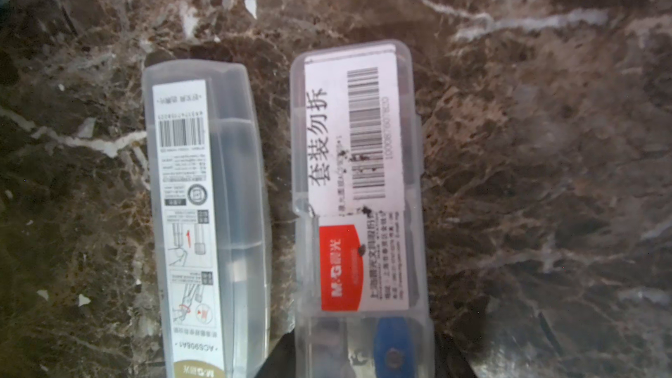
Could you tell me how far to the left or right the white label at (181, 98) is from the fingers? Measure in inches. 2.7 inches to the left
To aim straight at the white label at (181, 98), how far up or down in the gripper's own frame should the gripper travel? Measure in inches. 2.7 inches up
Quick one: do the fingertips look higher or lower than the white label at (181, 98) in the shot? Lower
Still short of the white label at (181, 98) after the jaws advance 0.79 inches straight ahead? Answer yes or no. Yes
